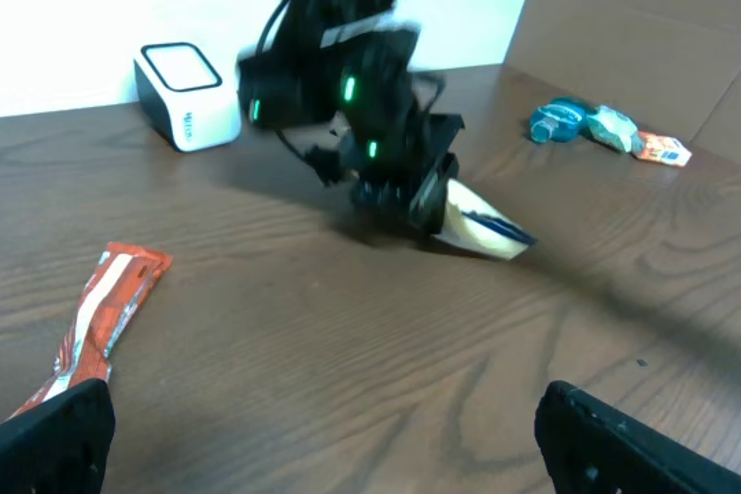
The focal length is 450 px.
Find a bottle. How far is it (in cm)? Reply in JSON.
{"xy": [557, 122], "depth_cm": 69.2}
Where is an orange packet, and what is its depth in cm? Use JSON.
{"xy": [131, 268], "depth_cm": 35.6}
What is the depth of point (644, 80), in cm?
80.5
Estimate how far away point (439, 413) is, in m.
0.302
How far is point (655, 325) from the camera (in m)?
0.404
